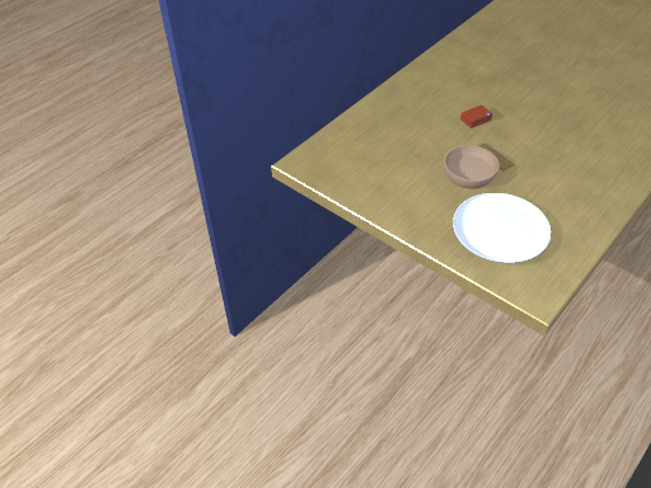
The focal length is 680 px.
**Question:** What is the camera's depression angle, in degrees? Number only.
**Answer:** 48

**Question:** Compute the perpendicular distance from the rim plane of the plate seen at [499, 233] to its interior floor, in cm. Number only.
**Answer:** 1.1

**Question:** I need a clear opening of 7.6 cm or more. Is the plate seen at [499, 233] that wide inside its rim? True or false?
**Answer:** true

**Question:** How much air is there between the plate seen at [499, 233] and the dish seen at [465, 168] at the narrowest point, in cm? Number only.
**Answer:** 2.3

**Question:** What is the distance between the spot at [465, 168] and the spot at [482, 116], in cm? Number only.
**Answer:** 14.9

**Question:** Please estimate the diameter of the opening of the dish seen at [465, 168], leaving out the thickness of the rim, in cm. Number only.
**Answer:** 9.3

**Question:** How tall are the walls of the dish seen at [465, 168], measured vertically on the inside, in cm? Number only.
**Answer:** 1.9

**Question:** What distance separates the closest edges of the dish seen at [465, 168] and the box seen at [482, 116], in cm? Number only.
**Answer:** 8.3

